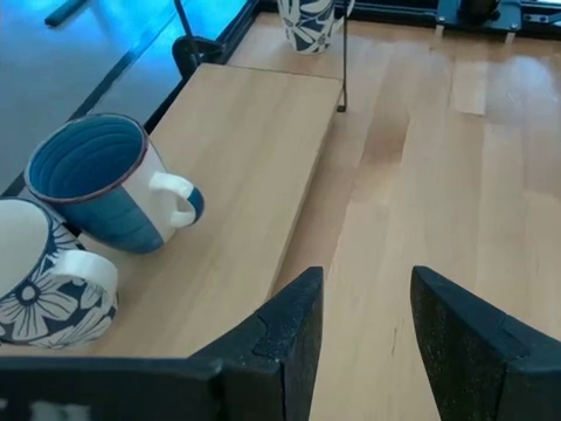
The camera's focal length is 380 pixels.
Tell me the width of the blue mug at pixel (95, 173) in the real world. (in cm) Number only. 8
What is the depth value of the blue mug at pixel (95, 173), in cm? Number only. 31
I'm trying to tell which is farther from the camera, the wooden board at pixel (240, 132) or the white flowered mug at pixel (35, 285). wooden board
